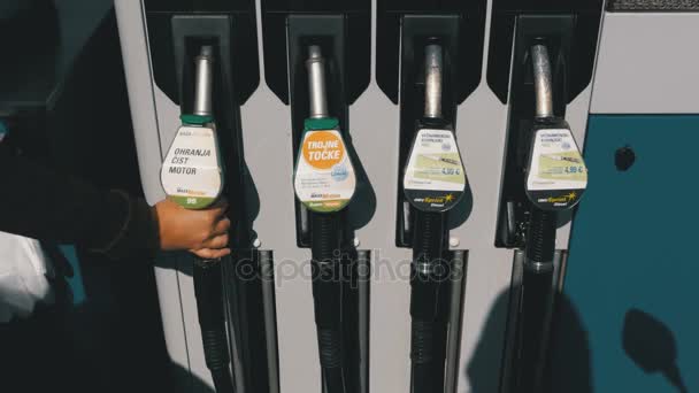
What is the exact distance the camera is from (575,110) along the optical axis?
3.41 feet

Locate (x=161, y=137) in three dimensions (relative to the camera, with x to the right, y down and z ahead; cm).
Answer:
(-28, -9, 106)

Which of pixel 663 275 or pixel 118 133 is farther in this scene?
pixel 118 133

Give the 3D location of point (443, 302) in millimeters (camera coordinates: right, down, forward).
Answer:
(157, 178, 1202)

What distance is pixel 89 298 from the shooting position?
1223mm

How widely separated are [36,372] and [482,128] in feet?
2.85

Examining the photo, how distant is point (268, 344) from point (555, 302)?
1.61 feet

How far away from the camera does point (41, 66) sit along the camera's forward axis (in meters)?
1.18

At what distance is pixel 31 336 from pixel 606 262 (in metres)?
0.97

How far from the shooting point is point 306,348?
1.24 m

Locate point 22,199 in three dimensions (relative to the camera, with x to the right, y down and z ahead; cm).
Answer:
(-43, 0, 94)

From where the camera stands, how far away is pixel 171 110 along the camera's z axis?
1040 mm

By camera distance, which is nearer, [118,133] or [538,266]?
[538,266]

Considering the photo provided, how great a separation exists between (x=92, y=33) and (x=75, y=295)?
18.1 inches

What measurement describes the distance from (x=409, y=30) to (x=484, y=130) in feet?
0.62

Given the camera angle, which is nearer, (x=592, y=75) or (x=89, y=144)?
(x=592, y=75)

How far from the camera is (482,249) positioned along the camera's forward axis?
114 centimetres

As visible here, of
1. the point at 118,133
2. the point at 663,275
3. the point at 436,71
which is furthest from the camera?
the point at 118,133

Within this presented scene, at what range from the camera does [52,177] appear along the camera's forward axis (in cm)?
95

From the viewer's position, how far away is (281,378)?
4.15 feet

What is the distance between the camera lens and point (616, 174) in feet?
3.51

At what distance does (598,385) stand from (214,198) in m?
0.75

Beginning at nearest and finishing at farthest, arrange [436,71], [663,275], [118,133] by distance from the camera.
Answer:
[436,71], [663,275], [118,133]
